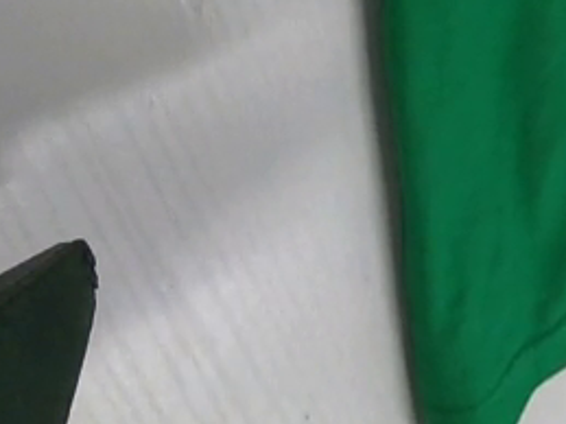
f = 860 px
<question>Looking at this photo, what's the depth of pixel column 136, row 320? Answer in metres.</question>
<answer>0.202 metres</answer>
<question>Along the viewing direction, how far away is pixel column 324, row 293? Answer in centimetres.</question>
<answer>23.0 centimetres</answer>
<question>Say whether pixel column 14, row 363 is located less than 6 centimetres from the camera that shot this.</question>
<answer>no</answer>
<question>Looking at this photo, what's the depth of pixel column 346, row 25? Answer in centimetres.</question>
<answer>19.8 centimetres</answer>
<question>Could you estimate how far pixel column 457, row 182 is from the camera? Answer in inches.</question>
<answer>9.1 inches</answer>
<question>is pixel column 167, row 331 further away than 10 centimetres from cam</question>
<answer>yes</answer>
